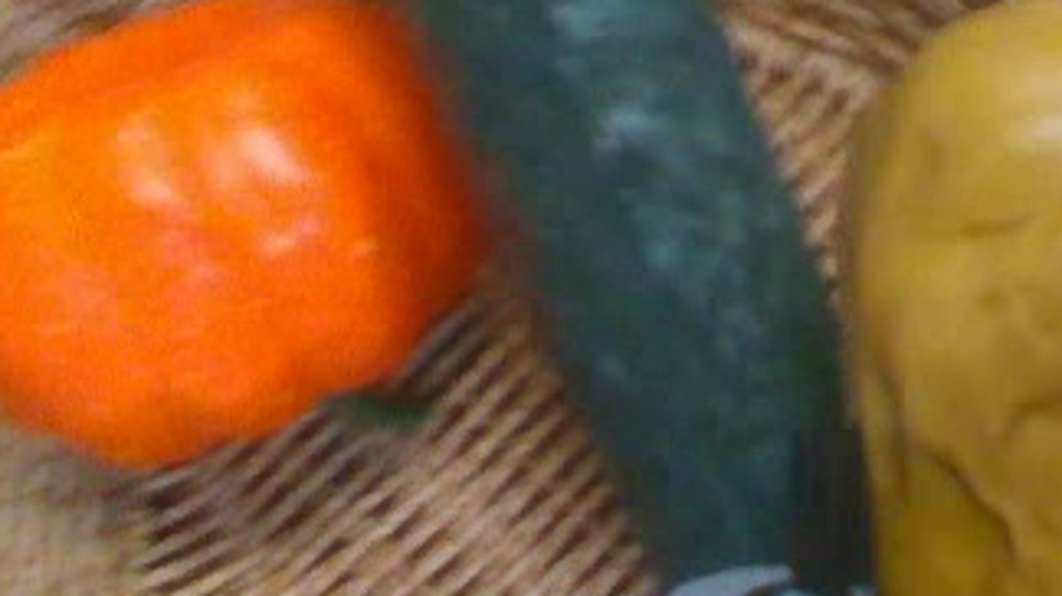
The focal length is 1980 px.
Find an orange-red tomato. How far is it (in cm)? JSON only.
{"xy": [204, 224], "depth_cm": 25.8}
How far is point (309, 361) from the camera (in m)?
0.267
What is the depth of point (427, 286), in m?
0.277
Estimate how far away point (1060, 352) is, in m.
0.153
